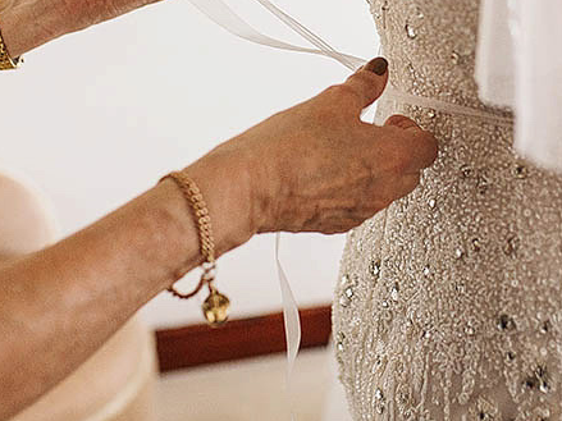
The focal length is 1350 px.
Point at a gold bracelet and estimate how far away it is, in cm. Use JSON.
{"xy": [206, 254], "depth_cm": 69.0}
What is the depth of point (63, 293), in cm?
64.2
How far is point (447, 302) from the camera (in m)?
0.772
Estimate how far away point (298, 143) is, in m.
0.718
